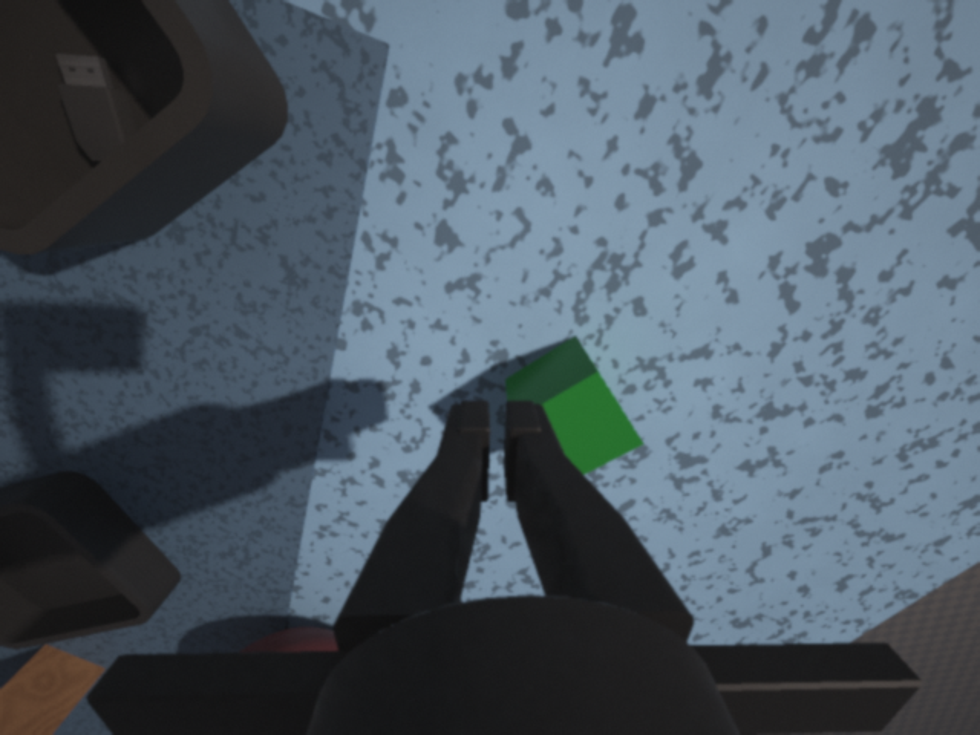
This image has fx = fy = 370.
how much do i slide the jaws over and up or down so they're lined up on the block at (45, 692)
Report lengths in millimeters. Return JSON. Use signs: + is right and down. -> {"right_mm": -321, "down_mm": 255}
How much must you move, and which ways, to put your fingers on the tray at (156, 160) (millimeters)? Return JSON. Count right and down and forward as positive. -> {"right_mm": -102, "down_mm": -80, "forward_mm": 29}
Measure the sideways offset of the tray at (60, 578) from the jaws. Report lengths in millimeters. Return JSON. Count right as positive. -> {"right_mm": -285}
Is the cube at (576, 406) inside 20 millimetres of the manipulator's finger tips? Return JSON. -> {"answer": false}
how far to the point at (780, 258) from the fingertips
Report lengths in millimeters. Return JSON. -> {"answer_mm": 153}
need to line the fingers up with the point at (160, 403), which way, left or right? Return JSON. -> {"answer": "left"}
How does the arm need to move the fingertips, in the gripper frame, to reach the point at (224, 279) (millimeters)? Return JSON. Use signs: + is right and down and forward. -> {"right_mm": -121, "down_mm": -36, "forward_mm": 72}
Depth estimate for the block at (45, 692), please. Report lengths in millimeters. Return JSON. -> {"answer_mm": 269}
